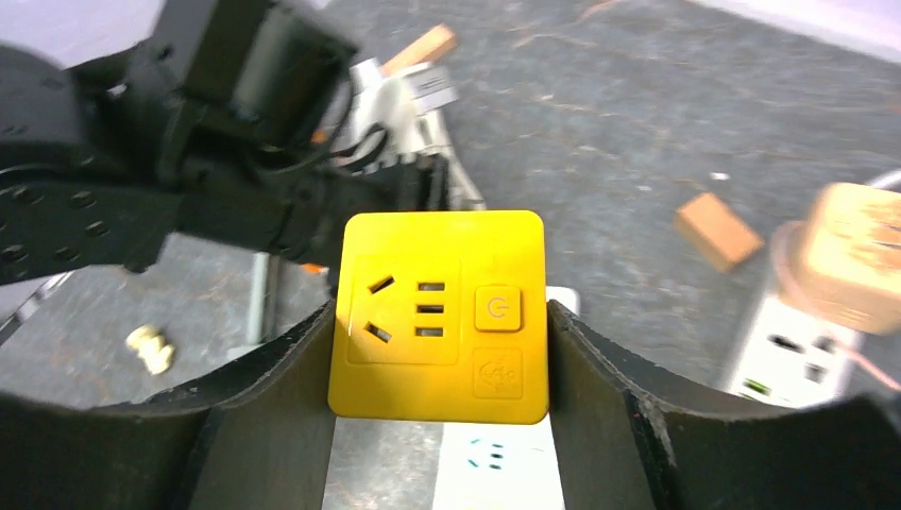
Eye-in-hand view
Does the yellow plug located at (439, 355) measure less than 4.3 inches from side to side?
yes

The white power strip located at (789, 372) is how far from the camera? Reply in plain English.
Estimated at 10.4 inches.

